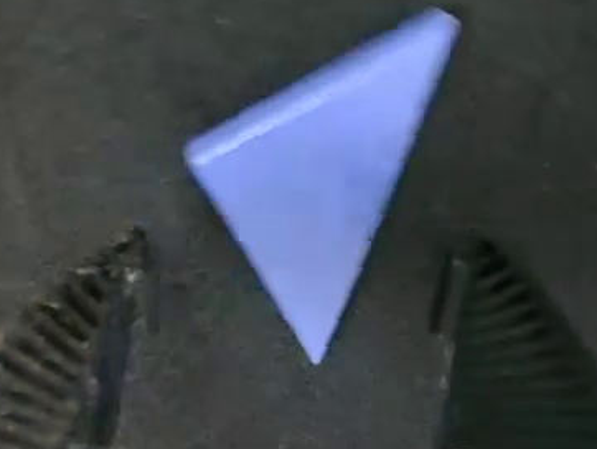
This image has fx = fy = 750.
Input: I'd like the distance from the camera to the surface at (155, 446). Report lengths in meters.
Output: Looks like 0.160m.
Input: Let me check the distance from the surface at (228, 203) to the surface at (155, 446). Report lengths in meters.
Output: I'd say 0.060m.
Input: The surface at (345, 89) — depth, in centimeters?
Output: About 12.5cm.
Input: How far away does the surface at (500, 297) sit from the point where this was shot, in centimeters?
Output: It's roughly 11.1cm from the lens.
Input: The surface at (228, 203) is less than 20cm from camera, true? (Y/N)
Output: Y
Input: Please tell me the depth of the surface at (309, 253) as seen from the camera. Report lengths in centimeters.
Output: 13.9cm.
